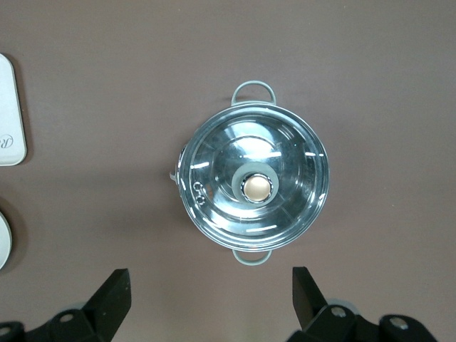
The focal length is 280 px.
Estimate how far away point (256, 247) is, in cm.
45.9
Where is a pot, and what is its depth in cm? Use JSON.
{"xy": [251, 177], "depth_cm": 39.2}
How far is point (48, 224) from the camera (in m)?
0.589
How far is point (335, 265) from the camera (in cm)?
60.9
